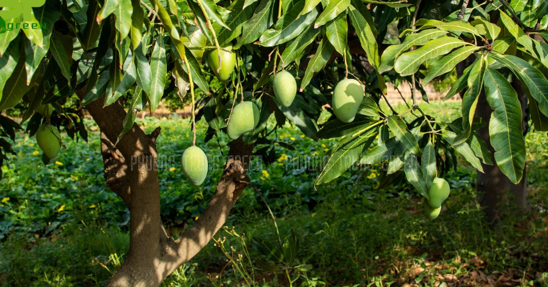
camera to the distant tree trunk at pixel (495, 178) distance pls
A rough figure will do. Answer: Approximately 315 centimetres.
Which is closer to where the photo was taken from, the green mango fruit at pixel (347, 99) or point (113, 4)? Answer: Point (113, 4).
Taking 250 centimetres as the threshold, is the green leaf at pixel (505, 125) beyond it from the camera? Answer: No.
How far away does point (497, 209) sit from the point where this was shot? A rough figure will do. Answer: Approximately 309 centimetres.
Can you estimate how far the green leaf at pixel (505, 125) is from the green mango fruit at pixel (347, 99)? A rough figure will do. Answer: Approximately 35 centimetres.
